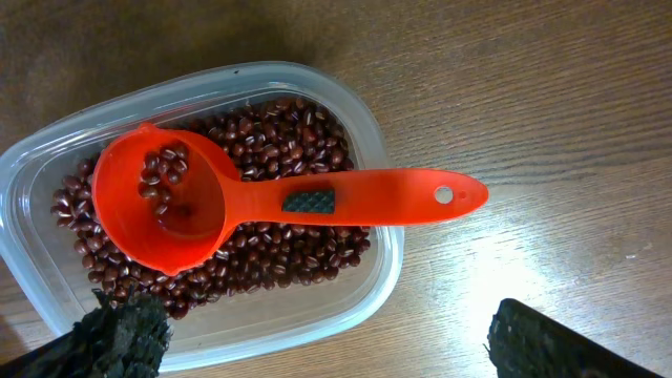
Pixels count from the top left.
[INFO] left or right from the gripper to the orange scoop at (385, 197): right
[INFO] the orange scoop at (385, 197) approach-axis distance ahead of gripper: 40 millimeters
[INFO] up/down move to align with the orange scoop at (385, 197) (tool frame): 16 millimeters up
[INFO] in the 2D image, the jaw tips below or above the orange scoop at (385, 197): below
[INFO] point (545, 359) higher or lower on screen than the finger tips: lower
